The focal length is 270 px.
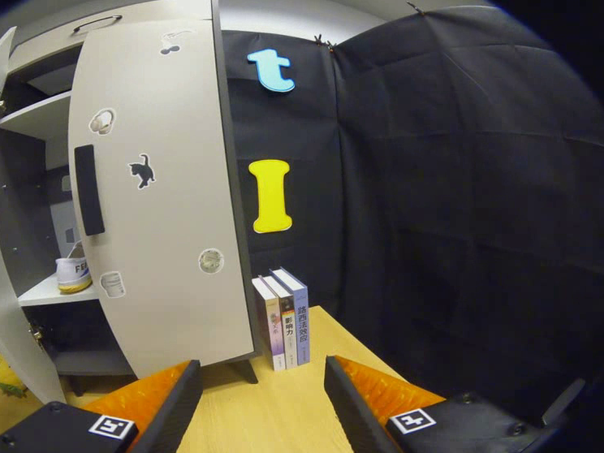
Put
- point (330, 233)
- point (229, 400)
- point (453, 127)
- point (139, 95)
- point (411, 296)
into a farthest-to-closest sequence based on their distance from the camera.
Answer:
point (330, 233), point (411, 296), point (453, 127), point (229, 400), point (139, 95)

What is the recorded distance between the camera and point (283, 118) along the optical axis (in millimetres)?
959

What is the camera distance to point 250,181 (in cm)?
91.0

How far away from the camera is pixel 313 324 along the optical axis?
809mm

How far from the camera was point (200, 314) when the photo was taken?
0.41 m

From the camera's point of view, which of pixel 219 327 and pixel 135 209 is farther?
pixel 219 327

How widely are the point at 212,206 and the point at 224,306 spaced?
0.21 meters

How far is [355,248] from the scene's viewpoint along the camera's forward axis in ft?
3.79

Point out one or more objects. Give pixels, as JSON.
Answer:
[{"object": "cabinet", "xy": [117, 25]}, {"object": "table", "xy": [255, 451]}]

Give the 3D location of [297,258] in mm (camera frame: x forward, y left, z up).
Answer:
(1069, 17, -151)

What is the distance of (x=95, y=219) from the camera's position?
10.88 inches

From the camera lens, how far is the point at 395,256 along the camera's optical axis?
3.240 ft

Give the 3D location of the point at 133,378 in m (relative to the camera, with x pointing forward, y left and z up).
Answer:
(0.453, 0.421, -0.449)

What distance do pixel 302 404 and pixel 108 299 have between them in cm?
45.4

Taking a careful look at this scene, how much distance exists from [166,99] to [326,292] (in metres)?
1.10

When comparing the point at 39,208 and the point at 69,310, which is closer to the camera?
the point at 39,208

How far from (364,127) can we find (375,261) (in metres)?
0.64

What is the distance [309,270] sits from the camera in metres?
1.12
